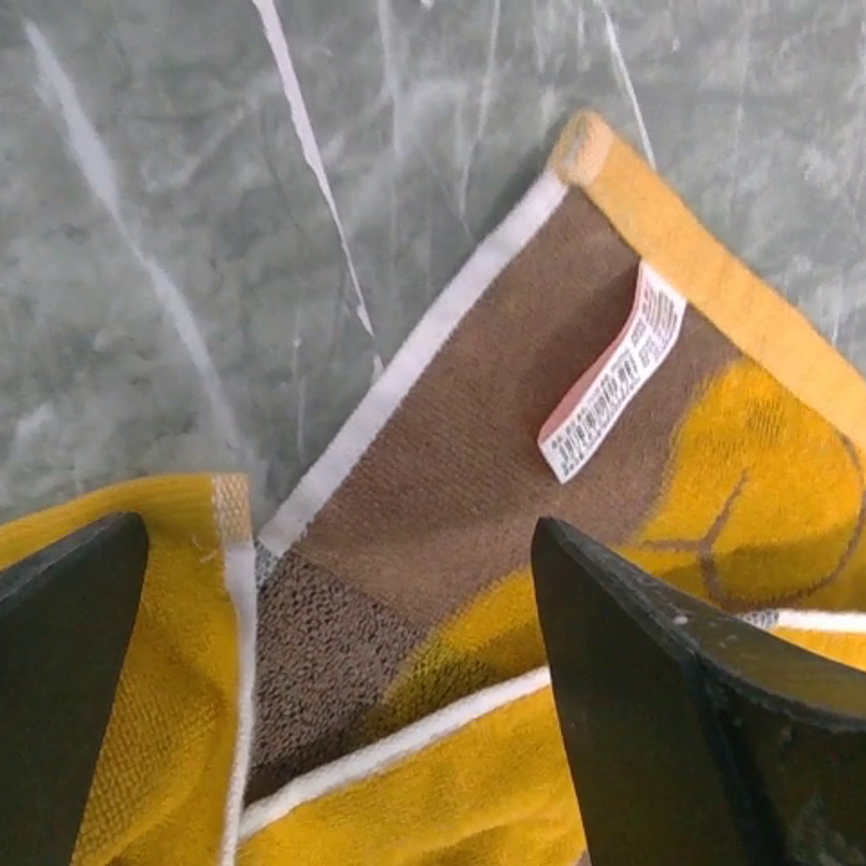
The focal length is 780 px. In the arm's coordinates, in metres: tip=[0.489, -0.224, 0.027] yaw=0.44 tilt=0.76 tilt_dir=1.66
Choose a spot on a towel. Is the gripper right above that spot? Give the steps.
Towel: at (165, 792)
Where the gripper would land: (314, 505)
Gap right in the image ≈ -0.034 m
Gap up in the image ≈ -0.055 m
Image right, in the arm's axes = (cos(yaw), sin(yaw)) = (cos(0.44), sin(0.44)) = (0.905, 0.426)
Image up, in the arm's axes = (-sin(yaw), cos(yaw)) = (-0.426, 0.905)
Move = gap right × image right + gap up × image up = -0.034 × (0.905, 0.426) + (-0.055) × (-0.426, 0.905) = (-0.007, -0.064) m
Target = tip + move = (0.489, -0.224) + (-0.007, -0.064) = (0.482, -0.288) m
Length of the move = √((-0.007)² + (-0.064)²) = 0.064 m
Lined up (within 0.02 m)? 0.064 ≥ 0.02, so no
